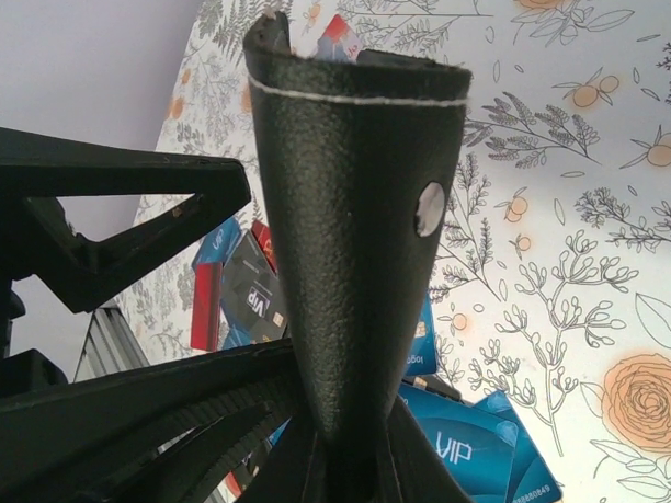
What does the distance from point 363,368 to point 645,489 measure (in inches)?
7.42

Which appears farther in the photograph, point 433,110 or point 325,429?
point 325,429

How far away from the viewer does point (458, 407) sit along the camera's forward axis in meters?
0.249

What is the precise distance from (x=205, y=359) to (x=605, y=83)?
221mm

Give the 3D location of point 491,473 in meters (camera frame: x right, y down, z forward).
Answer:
(0.077, 0.110, 0.230)

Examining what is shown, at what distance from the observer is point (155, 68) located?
0.611 m

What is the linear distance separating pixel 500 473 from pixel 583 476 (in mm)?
39

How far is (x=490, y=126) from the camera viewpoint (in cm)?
26.0

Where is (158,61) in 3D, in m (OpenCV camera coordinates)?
(-0.228, -0.245, 0.610)

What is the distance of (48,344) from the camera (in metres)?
0.692

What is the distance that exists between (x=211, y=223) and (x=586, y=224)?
170 mm

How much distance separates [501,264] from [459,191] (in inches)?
2.01

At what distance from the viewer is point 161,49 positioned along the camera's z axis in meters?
0.606

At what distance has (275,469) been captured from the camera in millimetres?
63

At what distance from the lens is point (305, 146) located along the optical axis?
5.0 centimetres

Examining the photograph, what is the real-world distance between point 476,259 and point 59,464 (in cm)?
21.7

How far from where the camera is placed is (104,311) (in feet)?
2.279

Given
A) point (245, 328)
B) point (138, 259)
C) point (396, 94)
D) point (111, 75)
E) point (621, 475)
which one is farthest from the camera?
point (111, 75)

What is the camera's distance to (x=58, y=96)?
1.852ft

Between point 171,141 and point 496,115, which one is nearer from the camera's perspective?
point 496,115

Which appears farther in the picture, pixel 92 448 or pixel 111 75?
pixel 111 75

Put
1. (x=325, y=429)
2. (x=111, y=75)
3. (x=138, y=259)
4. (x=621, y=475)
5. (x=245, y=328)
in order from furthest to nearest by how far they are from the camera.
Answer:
(x=111, y=75), (x=245, y=328), (x=621, y=475), (x=138, y=259), (x=325, y=429)

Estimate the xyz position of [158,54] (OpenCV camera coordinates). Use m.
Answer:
(-0.227, -0.253, 0.606)
